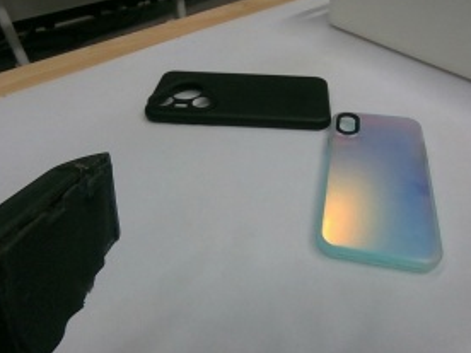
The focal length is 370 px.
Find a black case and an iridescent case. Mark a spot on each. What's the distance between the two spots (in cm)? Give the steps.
Black case: at (239, 101), depth ~ 33.4 cm
Iridescent case: at (377, 188), depth ~ 25.7 cm
Offset across the image ~ 12.4 cm
Depth offset = 33.4 - 25.7 = 7.7 cm
Straight-line distance = sqrt(offset across the image**2 + depth offset**2) = sqrt(12.4**2 + 7.7**2) = 14.6 cm
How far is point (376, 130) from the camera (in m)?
0.304
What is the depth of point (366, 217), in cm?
23.8
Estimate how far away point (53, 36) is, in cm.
186.2
